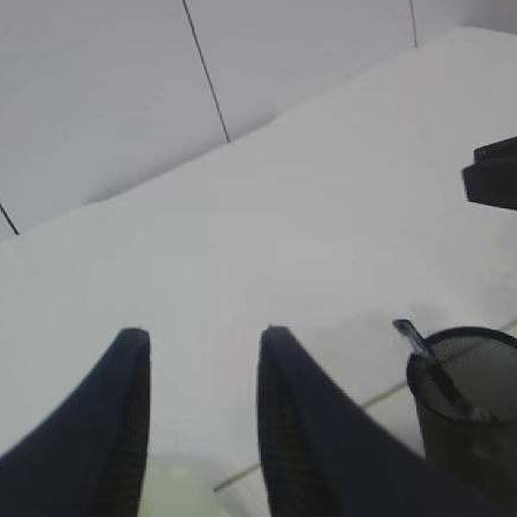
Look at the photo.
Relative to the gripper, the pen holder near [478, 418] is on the right.
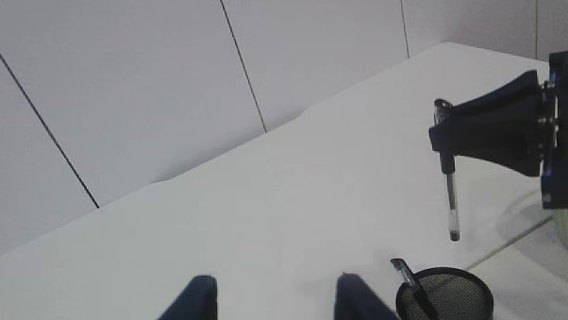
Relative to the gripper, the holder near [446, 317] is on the right.
